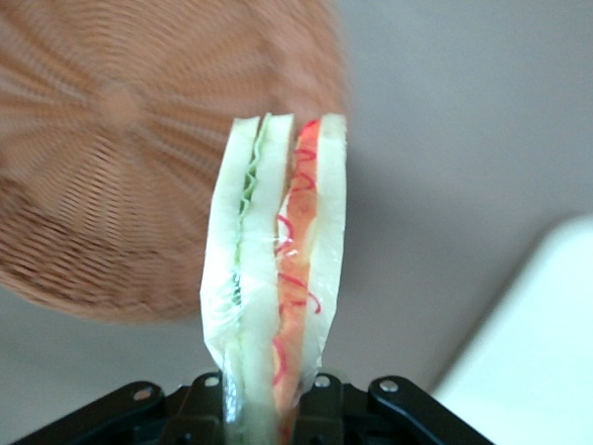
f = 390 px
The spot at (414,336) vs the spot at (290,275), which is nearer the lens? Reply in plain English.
Of the two, the spot at (414,336) and the spot at (290,275), the one nearest the camera is the spot at (290,275).
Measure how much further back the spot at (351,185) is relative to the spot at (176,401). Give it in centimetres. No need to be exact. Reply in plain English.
The range offset of the spot at (351,185) beyond the spot at (176,401) is 17 cm.
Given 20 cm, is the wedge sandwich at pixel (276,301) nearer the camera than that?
yes
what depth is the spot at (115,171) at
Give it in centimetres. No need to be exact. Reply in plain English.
Relative to the camera, the spot at (115,171) sits at a depth of 29 cm.
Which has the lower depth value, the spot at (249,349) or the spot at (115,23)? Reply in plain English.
Of the spot at (249,349) and the spot at (115,23), the one in front from the camera's view is the spot at (249,349).
